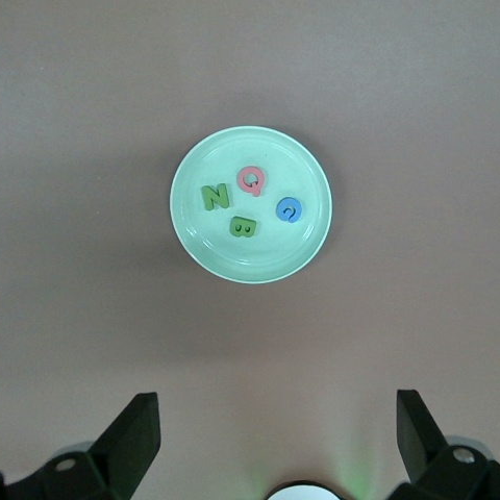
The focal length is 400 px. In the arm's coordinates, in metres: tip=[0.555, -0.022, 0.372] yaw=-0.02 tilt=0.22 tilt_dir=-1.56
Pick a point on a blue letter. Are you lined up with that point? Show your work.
Blue letter: at (291, 210)
Going straight down, the gripper lands at: (290, 203)
Offset right in the picture ≈ 0.001 m
Offset up in the picture ≈ -0.010 m
Picture right, in the arm's axes = (cos(yaw), sin(yaw)) = (cos(-0.02), sin(-0.02)) = (1.000, -0.020)
Picture up, in the arm's axes = (-sin(yaw), cos(yaw)) = (0.020, 1.000)
Move = offset right × picture right + offset up × picture up = 0.001 × (1.000, -0.020) + (-0.010) × (0.020, 1.000) = (0.001, -0.010) m
Target = tip + move = (0.555, -0.022) + (0.001, -0.010) = (0.556, -0.032) m
Distance to move = √(0.001² + (-0.010)²) = 0.010 m
Lined up (within 0.02 m)? 0.010 < 0.02, so yes
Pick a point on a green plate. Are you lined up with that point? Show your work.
Green plate: at (251, 204)
Going straight down, the gripper lands at: (290, 203)
Offset right in the picture ≈ -0.049 m
Offset up in the picture ≈ -0.002 m
Picture right, in the arm's axes = (cos(yaw), sin(yaw)) = (cos(-0.02), sin(-0.02)) = (1.000, -0.020)
Picture up, in the arm's axes = (-sin(yaw), cos(yaw)) = (0.020, 1.000)
Move = offset right × picture right + offset up × picture up = -0.049 × (1.000, -0.020) + (-0.002) × (0.020, 1.000) = (-0.049, -0.001) m
Target = tip + move = (0.555, -0.022) + (-0.049, -0.001) = (0.506, -0.023) m
Distance to move = √((-0.049)² + (-0.001)²) = 0.049 m
Lined up (within 0.02 m)? 0.049 ≥ 0.02, so no
